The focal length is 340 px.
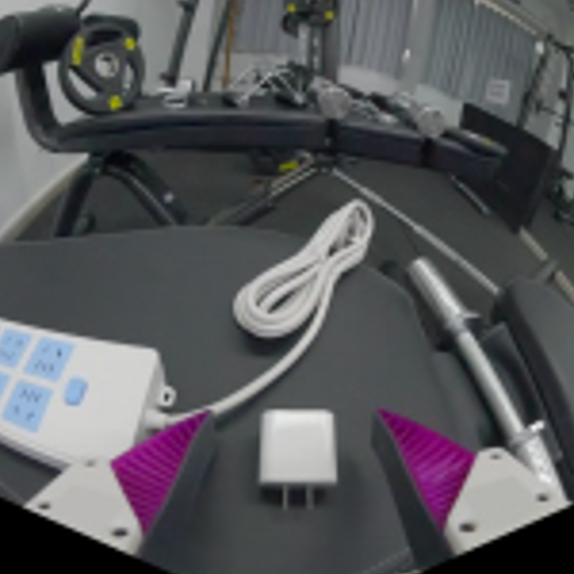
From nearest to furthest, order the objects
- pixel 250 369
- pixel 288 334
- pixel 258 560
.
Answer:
pixel 258 560, pixel 250 369, pixel 288 334

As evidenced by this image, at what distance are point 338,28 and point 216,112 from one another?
62.48 inches

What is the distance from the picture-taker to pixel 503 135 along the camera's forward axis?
74.35 inches

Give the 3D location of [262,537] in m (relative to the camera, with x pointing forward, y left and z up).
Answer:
(0.153, 0.015, -0.145)

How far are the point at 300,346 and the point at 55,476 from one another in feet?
0.685

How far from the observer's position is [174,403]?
21.8 cm

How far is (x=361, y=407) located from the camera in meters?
0.235

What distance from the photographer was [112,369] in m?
0.195

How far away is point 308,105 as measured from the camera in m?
0.702

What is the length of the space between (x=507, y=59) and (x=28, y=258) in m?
5.453

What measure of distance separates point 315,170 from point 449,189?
1.941 metres

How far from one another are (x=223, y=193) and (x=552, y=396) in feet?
5.373

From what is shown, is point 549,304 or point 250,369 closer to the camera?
point 250,369

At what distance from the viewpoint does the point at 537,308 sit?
1.205ft

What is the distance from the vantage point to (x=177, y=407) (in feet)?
0.711

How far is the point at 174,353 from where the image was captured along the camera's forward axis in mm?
249

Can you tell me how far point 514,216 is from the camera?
1836mm

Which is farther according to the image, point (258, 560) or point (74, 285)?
point (74, 285)

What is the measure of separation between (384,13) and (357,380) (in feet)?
15.330

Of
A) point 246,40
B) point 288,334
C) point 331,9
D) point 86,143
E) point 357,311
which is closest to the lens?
point 288,334

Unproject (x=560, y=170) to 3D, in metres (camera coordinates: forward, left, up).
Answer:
(2.543, -2.989, 1.296)

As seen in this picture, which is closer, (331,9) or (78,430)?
(78,430)

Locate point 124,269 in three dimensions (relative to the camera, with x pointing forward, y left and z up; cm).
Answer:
(31.0, 16.4, 1.8)
